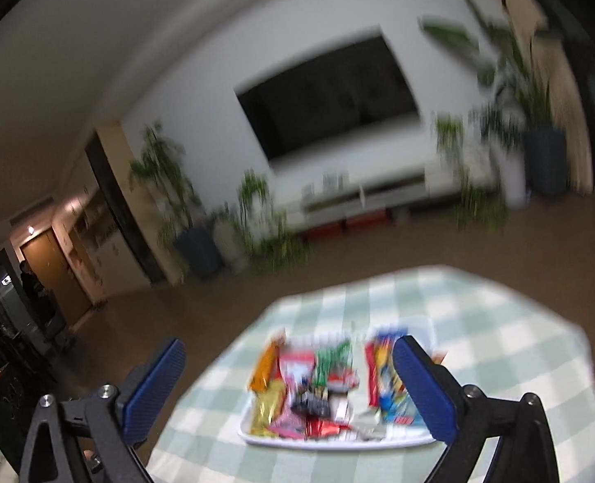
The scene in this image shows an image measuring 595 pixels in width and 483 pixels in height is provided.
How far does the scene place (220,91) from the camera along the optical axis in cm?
197.9

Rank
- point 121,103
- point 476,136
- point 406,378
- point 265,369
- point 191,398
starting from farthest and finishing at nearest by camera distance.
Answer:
point 121,103 → point 476,136 → point 191,398 → point 265,369 → point 406,378

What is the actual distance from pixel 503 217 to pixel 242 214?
2.140 meters

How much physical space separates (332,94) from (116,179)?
2573mm

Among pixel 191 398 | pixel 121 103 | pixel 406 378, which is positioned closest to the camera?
pixel 406 378

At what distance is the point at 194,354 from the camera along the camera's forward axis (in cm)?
136.6

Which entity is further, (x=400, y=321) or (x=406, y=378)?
(x=400, y=321)

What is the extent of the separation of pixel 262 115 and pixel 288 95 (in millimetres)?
282

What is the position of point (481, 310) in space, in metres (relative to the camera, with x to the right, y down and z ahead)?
(0.298, 0.102, 0.314)

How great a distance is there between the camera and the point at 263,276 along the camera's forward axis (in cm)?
199.5

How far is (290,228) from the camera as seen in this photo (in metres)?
2.061

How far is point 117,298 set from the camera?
3588 millimetres

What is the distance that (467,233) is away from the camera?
1.339 m

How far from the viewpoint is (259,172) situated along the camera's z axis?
222.4 centimetres

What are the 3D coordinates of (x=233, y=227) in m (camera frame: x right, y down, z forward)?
(-0.577, -0.127, 2.217)

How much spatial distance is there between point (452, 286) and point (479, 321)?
10.6cm

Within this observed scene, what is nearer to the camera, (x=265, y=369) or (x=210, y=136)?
(x=265, y=369)

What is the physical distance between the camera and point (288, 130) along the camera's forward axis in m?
1.972

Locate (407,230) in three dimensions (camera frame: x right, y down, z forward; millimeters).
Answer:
(794, -92, 1702)

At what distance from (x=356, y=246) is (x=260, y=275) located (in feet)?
2.603

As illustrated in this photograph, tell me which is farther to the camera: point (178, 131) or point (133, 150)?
point (133, 150)

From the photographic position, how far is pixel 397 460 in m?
0.178

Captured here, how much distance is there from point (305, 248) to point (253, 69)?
1671 millimetres
